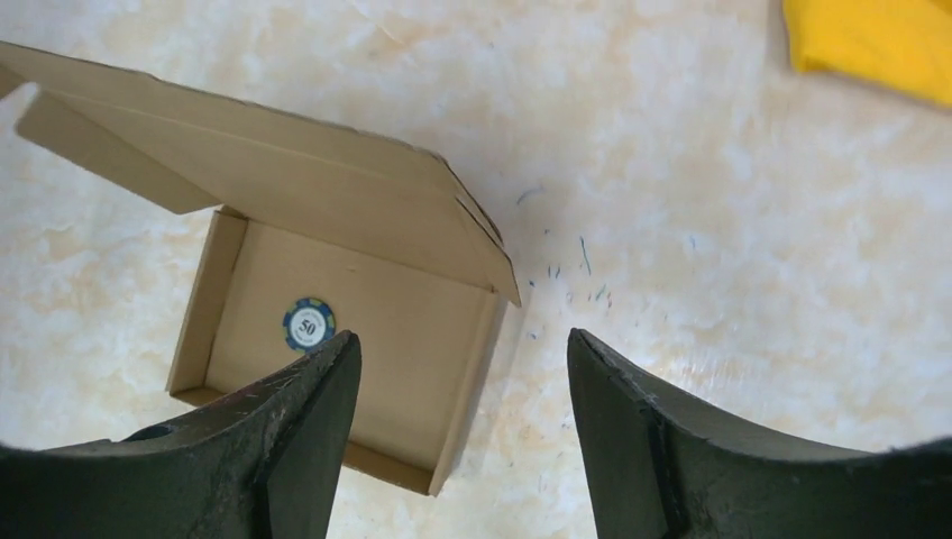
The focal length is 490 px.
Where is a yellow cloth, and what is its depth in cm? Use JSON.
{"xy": [880, 39], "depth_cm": 26.0}
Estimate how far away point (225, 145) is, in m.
0.191
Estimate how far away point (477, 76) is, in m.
0.335
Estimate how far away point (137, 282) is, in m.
0.374
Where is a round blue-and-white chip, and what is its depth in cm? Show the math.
Position in the image: (309, 320)
Edge pixels: (285, 338), (330, 308)
Size in the image = √((330 − 285)² + (338 − 308)²) = 54 px
Real size ≈ 4.0 cm
Distance from the camera = focal length × real size / size in the image = 490 × 4.0 / 54 = 36.3 cm
